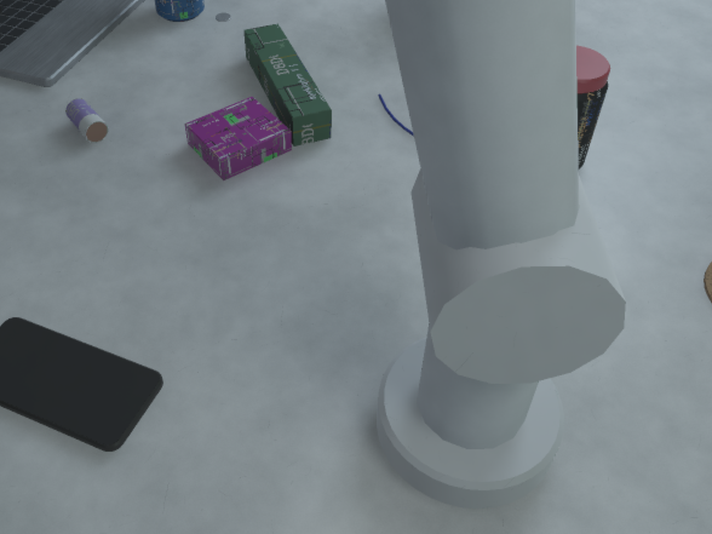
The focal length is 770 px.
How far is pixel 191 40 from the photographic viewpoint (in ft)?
3.09

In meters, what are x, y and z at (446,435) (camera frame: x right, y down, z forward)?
(0.061, 0.115, 0.534)

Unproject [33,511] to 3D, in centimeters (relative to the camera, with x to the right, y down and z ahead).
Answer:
(-22.4, 17.0, 52.9)

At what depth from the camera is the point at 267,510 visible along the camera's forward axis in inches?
21.14

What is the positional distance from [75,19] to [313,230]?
18.52 inches

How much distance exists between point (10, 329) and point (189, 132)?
0.899 ft

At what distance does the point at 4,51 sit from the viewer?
89.5cm

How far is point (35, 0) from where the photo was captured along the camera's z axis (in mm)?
975

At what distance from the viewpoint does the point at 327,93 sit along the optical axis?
87.3 cm

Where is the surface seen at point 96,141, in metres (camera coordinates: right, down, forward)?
(-0.274, -0.133, 0.801)

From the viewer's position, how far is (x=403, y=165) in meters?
0.79

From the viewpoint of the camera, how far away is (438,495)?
1.764ft

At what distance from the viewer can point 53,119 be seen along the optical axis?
82.8 centimetres

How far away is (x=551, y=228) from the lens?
15.21 inches
